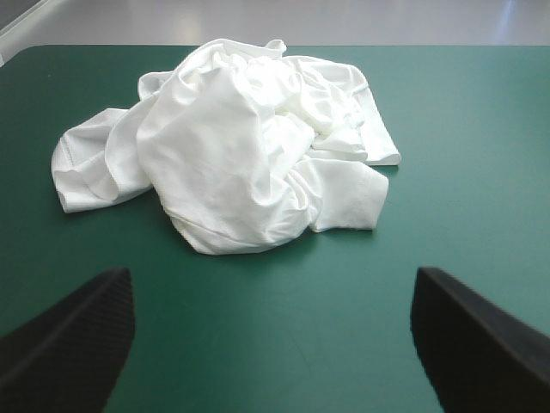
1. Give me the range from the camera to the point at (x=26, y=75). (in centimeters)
56.0 cm
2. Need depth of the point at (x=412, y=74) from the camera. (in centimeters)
57.4 cm
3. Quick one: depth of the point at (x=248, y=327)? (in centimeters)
25.7 cm
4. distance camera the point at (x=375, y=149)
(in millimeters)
408 mm
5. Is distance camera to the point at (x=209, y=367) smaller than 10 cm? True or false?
false
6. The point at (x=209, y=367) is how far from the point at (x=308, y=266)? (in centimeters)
9.6 cm
